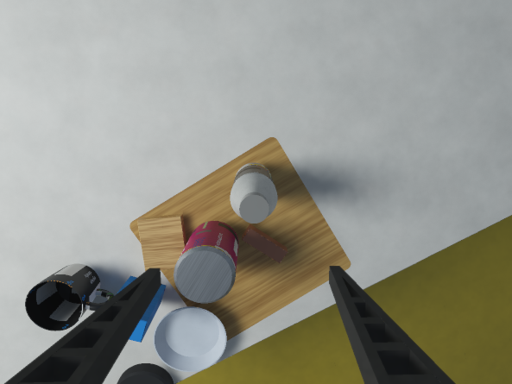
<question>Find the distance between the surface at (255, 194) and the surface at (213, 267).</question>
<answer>4.8 inches.</answer>
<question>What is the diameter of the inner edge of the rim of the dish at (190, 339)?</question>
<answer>4.2 inches.</answer>
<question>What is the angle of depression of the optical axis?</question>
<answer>78 deg.</answer>
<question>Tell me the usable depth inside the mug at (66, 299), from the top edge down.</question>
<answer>2.3 inches.</answer>
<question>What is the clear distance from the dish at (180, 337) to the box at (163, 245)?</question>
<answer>2.3 inches.</answer>
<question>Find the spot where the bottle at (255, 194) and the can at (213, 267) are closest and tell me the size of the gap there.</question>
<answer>1.9 inches.</answer>
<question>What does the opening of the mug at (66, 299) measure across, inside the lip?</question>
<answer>2.8 inches.</answer>
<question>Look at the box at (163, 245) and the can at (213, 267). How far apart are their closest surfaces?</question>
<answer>0.2 inches.</answer>
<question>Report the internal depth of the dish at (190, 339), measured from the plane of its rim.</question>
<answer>0.7 inches.</answer>
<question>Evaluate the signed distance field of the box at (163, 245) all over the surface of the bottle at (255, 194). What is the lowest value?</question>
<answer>3.5 inches.</answer>
